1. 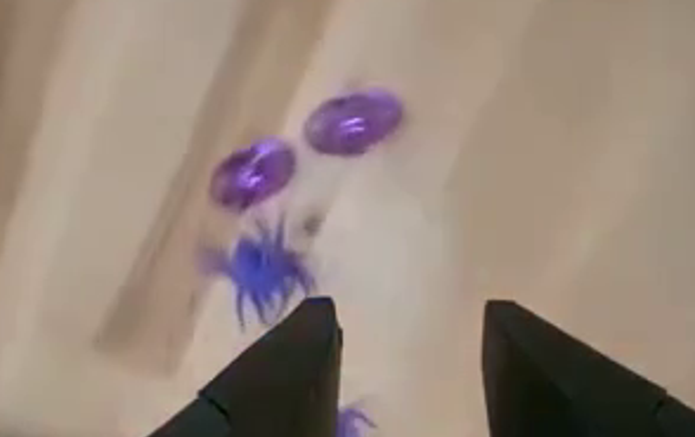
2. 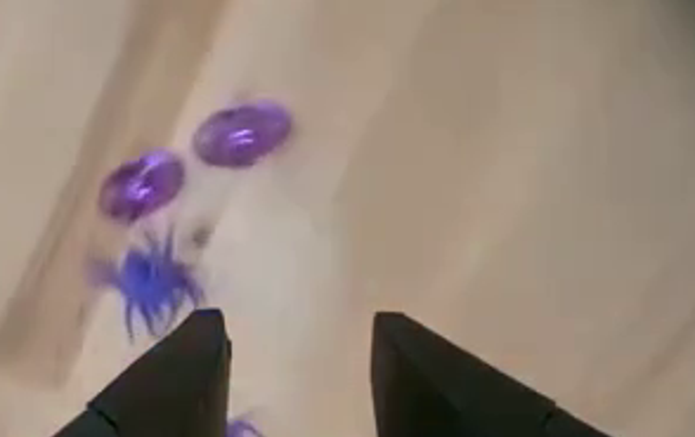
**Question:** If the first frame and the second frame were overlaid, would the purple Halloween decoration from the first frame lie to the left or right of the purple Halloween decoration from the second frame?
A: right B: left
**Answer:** A

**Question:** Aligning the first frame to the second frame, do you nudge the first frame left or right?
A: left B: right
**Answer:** A

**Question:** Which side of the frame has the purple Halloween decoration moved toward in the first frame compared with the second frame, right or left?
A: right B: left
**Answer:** A

